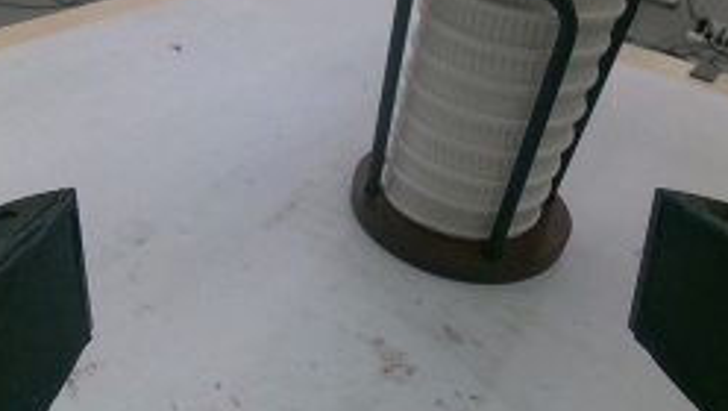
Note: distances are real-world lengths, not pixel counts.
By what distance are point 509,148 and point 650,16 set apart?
3011mm

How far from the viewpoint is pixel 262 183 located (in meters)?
0.324

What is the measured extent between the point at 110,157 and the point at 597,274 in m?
0.247

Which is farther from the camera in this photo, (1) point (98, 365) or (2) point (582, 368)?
(2) point (582, 368)

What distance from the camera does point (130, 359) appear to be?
222mm

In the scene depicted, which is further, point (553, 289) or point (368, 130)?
point (368, 130)

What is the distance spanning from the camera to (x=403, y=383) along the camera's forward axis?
0.236 m

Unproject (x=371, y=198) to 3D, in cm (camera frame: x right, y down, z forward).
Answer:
(0.3, -0.3, 30.6)

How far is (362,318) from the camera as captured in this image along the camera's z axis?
0.848 ft

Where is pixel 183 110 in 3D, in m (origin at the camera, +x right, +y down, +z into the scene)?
(-0.108, -0.057, 0.372)

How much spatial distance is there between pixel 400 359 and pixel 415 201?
0.248 feet

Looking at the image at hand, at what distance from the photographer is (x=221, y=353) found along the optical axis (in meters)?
0.232

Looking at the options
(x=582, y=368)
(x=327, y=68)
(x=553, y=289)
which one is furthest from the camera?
(x=327, y=68)

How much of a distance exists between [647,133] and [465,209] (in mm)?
222

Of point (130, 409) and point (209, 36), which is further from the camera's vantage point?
point (209, 36)

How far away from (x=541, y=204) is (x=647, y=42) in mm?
2636

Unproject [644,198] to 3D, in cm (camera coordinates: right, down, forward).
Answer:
(15.6, -0.4, 37.3)

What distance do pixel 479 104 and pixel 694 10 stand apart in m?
3.194

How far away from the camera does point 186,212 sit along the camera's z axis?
294mm

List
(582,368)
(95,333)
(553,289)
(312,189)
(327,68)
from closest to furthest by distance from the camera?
(95,333) < (582,368) < (553,289) < (312,189) < (327,68)

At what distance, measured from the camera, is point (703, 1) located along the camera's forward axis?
3057mm

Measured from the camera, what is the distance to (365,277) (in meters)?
0.279

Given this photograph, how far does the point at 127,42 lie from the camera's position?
0.436 metres
